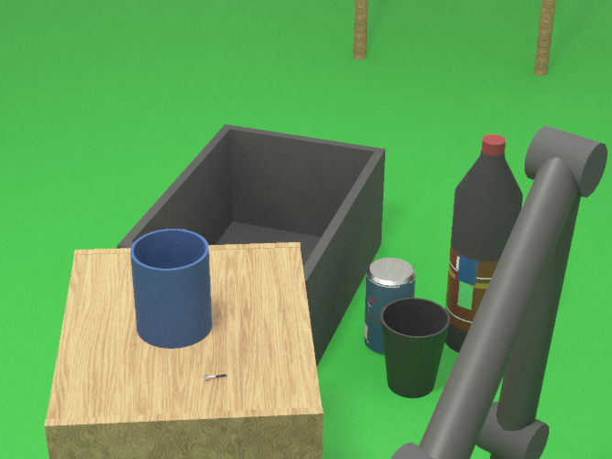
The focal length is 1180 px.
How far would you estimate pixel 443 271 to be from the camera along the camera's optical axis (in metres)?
1.799

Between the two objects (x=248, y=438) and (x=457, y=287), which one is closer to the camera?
(x=248, y=438)

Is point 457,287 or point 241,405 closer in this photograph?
point 241,405

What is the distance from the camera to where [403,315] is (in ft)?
5.100

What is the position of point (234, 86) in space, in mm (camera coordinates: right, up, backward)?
(-144, 290, -2382)

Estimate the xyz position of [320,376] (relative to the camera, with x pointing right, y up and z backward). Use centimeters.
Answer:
(1.9, -19.7, -157.8)

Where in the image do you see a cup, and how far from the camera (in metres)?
(413, 352), 1.490 metres

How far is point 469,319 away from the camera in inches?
62.52

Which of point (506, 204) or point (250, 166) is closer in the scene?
point (506, 204)

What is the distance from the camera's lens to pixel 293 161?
182.5cm

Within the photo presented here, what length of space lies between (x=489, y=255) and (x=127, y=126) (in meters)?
0.928

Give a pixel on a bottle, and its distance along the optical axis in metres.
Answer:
(479, 233), 1.517 metres

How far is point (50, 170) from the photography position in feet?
6.790

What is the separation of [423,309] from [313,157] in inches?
14.40

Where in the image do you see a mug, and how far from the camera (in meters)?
[171,292], 1.114 meters

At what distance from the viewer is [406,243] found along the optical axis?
6.131 feet

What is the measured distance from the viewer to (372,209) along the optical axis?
5.772 feet

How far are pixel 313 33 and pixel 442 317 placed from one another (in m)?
1.240

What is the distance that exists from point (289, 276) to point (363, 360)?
38.6cm

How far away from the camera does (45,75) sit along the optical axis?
242.3 cm
